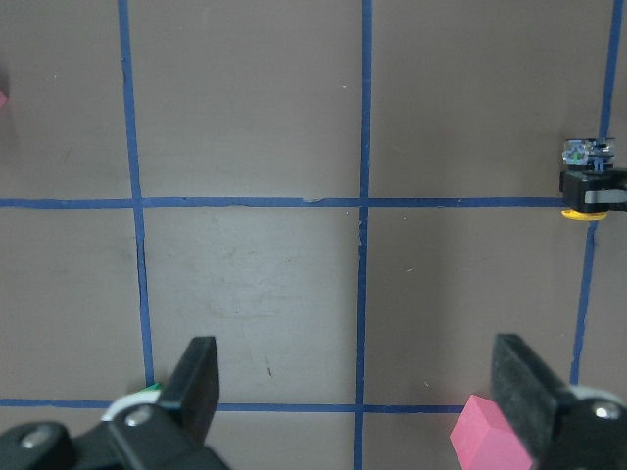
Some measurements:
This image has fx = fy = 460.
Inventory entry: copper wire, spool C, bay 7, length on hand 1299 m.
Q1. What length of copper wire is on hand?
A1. 1299 m

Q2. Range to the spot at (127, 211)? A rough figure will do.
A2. 482 mm.

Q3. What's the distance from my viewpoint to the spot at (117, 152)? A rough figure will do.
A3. 471 mm.

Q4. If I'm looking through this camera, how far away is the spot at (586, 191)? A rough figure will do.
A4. 422 mm.

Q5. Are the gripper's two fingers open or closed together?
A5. The gripper's fingers are open, with a wide gap between them.

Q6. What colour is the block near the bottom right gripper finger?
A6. The block is pink.

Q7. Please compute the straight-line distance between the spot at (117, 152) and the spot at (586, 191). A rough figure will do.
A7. 459 mm.

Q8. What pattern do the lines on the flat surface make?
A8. A grid of large rectangles

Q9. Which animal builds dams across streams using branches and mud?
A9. The beaver

